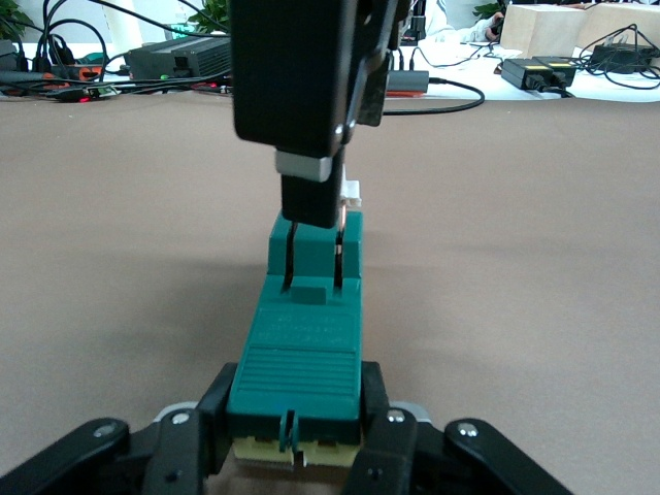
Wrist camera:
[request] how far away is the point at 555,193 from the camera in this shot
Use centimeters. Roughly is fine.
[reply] About 31 cm
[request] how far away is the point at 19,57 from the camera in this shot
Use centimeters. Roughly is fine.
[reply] About 72 cm
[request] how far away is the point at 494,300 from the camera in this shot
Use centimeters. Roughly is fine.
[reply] About 21 cm
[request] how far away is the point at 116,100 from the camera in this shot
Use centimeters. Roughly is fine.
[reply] About 58 cm
